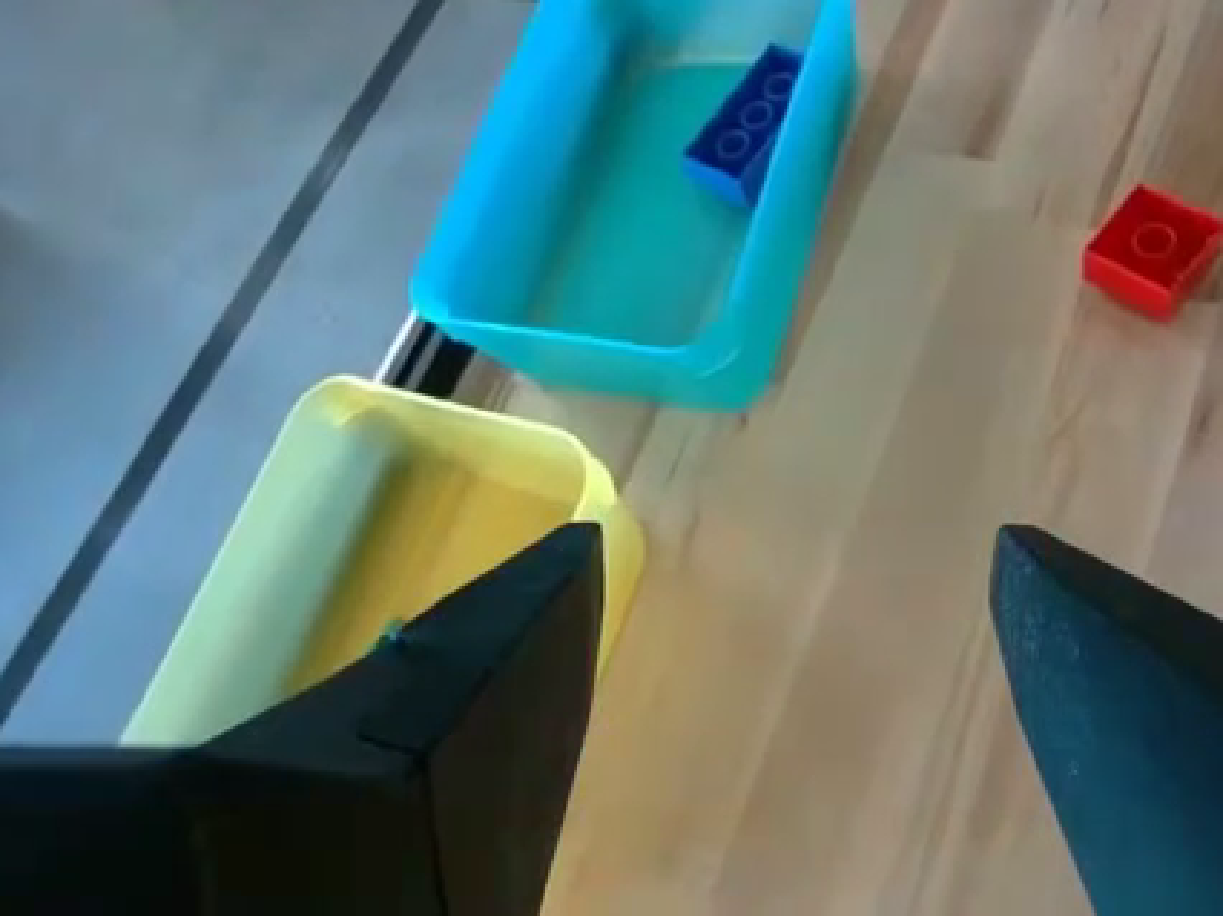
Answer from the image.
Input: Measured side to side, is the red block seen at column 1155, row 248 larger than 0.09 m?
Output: no
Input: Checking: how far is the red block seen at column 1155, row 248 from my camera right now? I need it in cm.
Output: about 30.2 cm
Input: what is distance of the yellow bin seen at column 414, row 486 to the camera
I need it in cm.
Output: about 37.0 cm
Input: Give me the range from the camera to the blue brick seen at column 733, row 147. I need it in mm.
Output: about 367 mm
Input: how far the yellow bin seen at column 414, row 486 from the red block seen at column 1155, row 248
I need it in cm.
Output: about 28.5 cm
